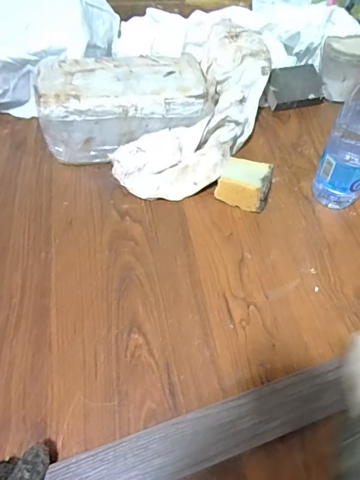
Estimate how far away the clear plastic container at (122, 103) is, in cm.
54.0
